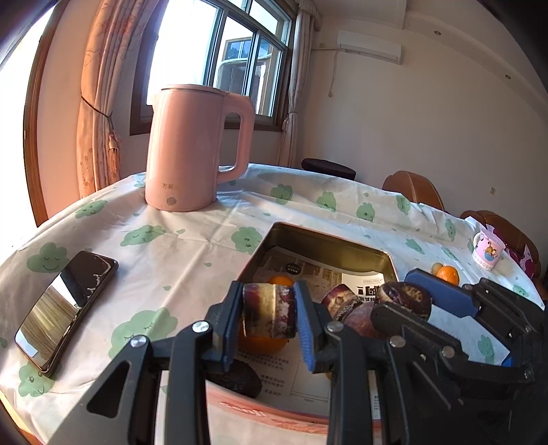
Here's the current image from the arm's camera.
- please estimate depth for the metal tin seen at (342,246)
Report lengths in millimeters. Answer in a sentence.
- The z-distance from the camera to the metal tin seen at (342,246) is 242 mm.
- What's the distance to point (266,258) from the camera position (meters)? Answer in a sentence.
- From the viewpoint of this photo, point (266,258) is 0.25 m away.
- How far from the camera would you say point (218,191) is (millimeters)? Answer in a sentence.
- Relative to the camera, point (218,191) sits at a depth of 430 mm.
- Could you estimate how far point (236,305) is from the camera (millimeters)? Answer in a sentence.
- Measured from the camera, point (236,305) is 95 mm away.
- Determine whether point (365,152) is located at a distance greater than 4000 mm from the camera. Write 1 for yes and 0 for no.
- 0
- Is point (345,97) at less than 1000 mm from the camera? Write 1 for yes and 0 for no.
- 0
